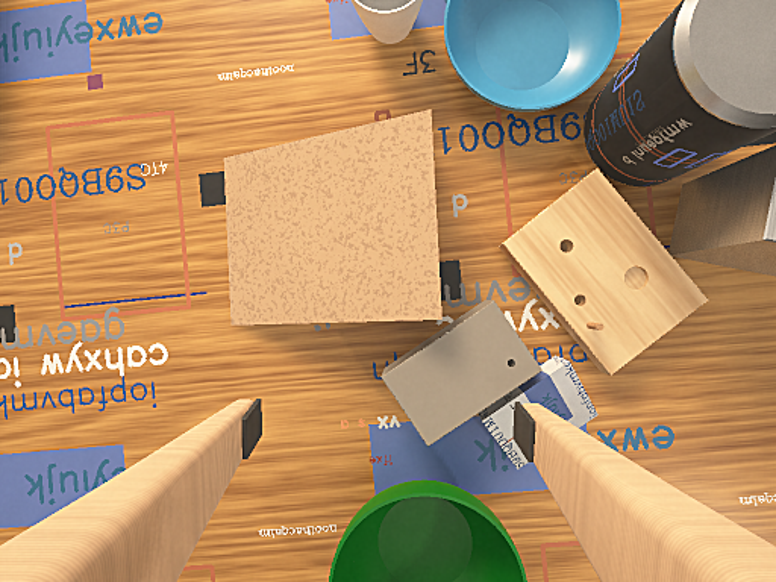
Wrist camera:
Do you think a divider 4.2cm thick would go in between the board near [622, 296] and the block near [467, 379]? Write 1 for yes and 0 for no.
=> 0
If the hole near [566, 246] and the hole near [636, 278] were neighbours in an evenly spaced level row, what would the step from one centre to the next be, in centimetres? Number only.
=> 4.7
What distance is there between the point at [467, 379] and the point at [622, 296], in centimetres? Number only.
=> 11.1
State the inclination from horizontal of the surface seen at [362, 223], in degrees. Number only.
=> 21
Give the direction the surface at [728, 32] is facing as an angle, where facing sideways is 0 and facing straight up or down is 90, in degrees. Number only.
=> 90
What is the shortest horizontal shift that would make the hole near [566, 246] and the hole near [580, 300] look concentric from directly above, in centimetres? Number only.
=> 3.5
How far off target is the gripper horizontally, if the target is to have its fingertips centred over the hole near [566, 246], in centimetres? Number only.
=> 12.3
